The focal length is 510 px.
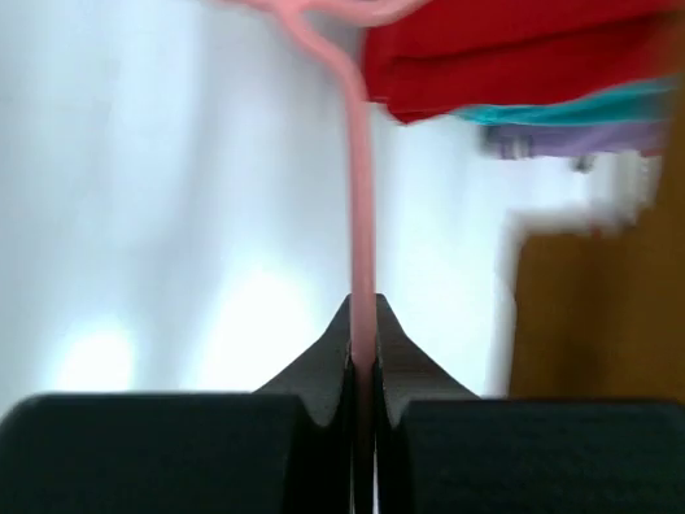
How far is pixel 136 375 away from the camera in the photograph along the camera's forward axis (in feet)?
0.985

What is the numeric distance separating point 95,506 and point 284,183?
32.0 cm

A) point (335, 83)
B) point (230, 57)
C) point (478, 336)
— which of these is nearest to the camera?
point (230, 57)

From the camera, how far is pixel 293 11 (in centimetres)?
34.3

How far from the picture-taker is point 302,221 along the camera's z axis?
13.83 inches

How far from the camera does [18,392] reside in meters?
0.272

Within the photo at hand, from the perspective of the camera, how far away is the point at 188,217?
313 mm

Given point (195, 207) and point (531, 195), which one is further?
point (531, 195)

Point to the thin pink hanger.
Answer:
[360, 187]

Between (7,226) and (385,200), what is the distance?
23.9cm

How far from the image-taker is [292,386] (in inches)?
3.29

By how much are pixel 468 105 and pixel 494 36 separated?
34mm

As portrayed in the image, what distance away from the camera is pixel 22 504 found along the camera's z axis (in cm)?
3.2

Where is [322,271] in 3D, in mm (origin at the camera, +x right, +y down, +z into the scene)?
(-14, 10, 359)

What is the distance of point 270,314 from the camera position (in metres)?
0.341

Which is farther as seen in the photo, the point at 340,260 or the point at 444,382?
the point at 340,260

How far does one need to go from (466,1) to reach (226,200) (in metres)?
0.181

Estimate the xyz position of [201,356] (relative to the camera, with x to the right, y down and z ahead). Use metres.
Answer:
(-0.086, 0.061, 0.319)
